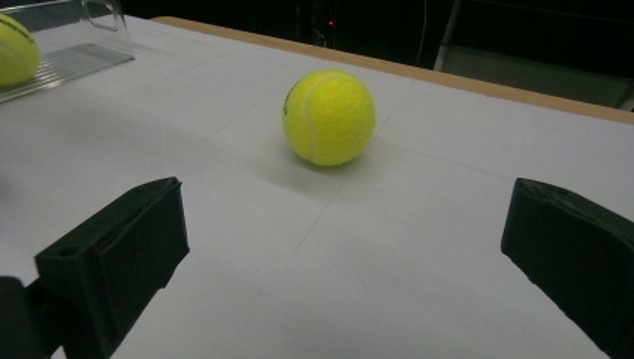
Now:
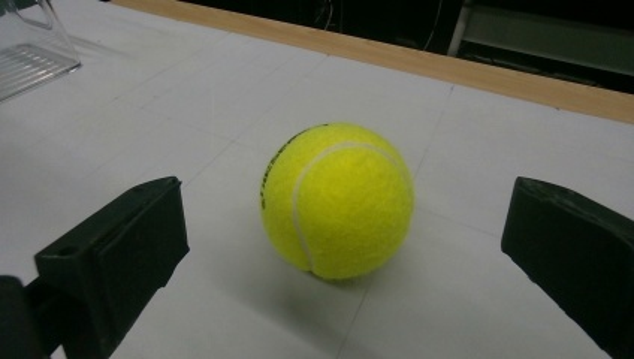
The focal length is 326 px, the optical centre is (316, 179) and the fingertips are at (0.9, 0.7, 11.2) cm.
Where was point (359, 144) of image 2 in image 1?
[342, 75]
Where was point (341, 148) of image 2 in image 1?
[332, 76]
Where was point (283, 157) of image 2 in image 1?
[299, 84]
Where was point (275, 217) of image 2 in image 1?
[293, 114]
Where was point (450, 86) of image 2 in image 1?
[412, 80]
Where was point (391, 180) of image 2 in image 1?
[360, 94]
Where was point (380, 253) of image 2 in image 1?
[354, 137]
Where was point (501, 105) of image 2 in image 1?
[448, 92]
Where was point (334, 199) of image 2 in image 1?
[328, 100]
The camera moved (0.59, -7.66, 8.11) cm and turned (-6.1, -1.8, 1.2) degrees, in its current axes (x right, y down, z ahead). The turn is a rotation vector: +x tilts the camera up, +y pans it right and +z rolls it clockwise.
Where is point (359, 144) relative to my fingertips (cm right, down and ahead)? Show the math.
Match in image 1: (342, 75)
Lens distortion: small
With the camera's turn undone = (342, 75) rotated by (6.1, 1.8, -1.2) degrees = (351, 34)
Disparity in y = 34 - 144 = -110 px
Pixels from centre = 34 - 179 = -145 px
Depth = (focal length * move down - pixels from centre * move ahead) / disparity = (326 * (-7.66) - (-145) * 8.11) / (-110) = (-2497.16 - (-1175.95)) / (-110) = -1321.21 / (-110) = 12.0 cm
Right of the camera = (x - centre x) * depth / focal length = (359 - 316) * 12.0 / 326 = 1.6 cm
Down from the camera = (y - centre y) * depth / focal length = (144 - 179) * 12.0 / 326 = -1.3 cm
From the fingertips = (right, down, depth) - fingertips = (1.6, -1.3, 12.0) - (0.9, 0.7, 11.2) = (0.7, -2.0, 0.8) cm
Between the fingers? maybe
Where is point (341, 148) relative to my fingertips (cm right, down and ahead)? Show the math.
Match in image 1: (332, 76)
Lens distortion: small
With the camera's turn undone = (332, 76) rotated by (6.1, 1.8, -1.2) degrees = (341, 36)
Disparity in y = 36 - 148 = -112 px
Pixels from centre = 36 - 179 = -143 px
Depth = (focal length * move down - pixels from centre * move ahead) / disparity = (326 * (-7.66) - (-143) * 8.11) / (-112) = (-2497.16 - (-1159.73)) / (-112) = -1337.43 / (-112) = 11.9 cm
Right of the camera = (x - centre x) * depth / focal length = (341 - 316) * 11.9 / 326 = 0.9 cm
Down from the camera = (y - centre y) * depth / focal length = (148 - 179) * 11.9 / 326 = -1.1 cm
From the fingertips = (right, down, depth) - fingertips = (0.9, -1.1, 11.9) - (0.9, 0.7, 11.2) = (0.0, -1.8, 0.7) cm
Between the fingers? maybe
